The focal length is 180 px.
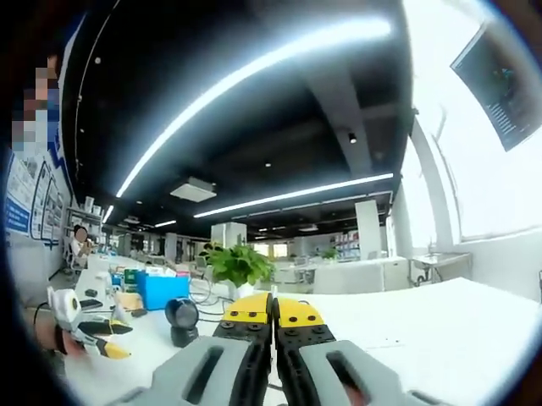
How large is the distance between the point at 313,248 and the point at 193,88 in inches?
190.33

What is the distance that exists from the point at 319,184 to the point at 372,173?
4.133ft

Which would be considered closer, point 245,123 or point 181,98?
point 181,98

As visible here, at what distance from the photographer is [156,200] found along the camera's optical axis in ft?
14.728

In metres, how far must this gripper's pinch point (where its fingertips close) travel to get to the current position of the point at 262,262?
0.793

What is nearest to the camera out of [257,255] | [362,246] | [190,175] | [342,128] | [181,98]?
[257,255]

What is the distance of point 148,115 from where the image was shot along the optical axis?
1861 mm

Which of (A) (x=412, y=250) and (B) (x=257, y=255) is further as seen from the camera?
(A) (x=412, y=250)

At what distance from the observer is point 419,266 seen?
1593 millimetres

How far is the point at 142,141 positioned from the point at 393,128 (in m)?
4.282

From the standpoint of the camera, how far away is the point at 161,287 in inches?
22.18

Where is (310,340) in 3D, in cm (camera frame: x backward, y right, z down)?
(-6.4, 1.3, 5.9)

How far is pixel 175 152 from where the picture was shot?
2.791 m

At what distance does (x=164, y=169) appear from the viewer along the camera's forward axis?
322.7cm

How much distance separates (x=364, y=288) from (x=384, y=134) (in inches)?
101.77

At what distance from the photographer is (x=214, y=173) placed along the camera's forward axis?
358.3cm

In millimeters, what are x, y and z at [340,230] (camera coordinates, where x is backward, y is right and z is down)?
(-5085, 1747, 623)

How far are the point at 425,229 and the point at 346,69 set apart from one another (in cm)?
262.9

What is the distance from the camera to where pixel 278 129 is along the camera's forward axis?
2.526 meters

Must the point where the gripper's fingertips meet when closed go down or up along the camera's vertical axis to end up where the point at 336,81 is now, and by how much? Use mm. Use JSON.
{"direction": "up", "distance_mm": 1487}

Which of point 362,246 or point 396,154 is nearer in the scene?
point 396,154

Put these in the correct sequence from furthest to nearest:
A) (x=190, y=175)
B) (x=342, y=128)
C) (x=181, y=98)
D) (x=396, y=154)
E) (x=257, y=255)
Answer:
(x=190, y=175)
(x=396, y=154)
(x=342, y=128)
(x=181, y=98)
(x=257, y=255)

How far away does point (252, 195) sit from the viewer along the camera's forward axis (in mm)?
4596

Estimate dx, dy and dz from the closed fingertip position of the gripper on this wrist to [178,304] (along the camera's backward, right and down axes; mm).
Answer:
(-216, -266, 180)

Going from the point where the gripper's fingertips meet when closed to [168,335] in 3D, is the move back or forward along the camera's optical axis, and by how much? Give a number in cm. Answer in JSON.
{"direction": "forward", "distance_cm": 22.1}

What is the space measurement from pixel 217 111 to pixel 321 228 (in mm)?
4224

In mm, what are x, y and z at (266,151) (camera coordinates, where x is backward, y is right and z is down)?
(-3007, -262, -1000)
